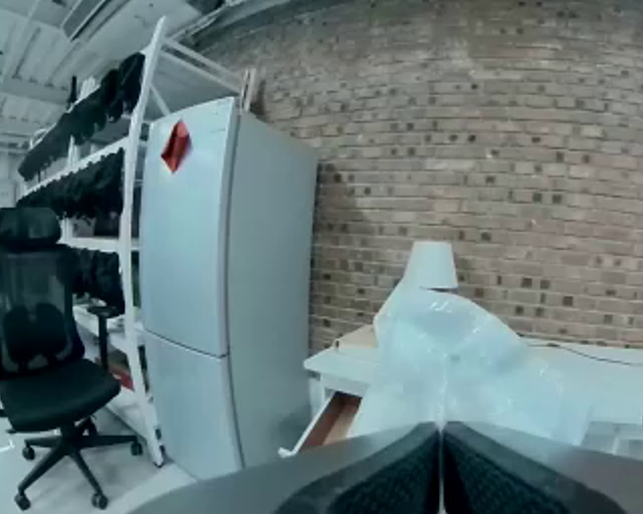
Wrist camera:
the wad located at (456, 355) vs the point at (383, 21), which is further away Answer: point at (383, 21)
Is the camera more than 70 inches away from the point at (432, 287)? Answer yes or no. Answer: no
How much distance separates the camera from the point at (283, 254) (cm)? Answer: 130.6
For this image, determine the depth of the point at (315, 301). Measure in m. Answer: 1.546
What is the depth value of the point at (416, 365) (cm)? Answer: 11.1
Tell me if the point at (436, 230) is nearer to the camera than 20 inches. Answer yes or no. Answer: no
